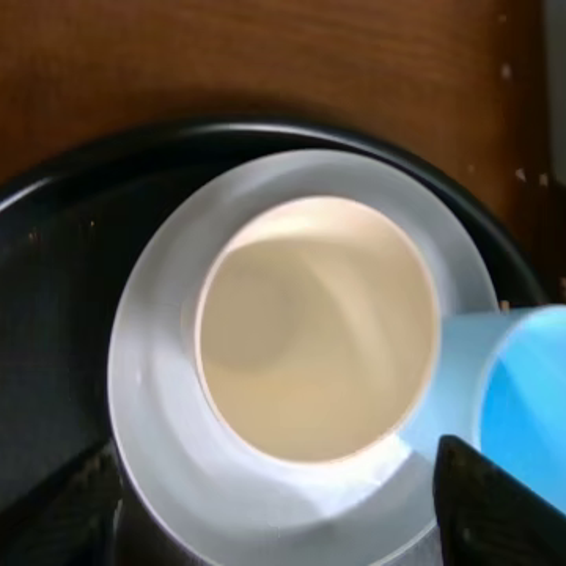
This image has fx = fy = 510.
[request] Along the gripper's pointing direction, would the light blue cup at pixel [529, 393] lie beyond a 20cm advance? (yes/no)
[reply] No.
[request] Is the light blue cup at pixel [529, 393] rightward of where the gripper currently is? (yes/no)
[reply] Yes.
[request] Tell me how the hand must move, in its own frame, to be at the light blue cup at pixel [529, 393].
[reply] Right: 10.6cm, down: 6.5cm, forward: 10.4cm.
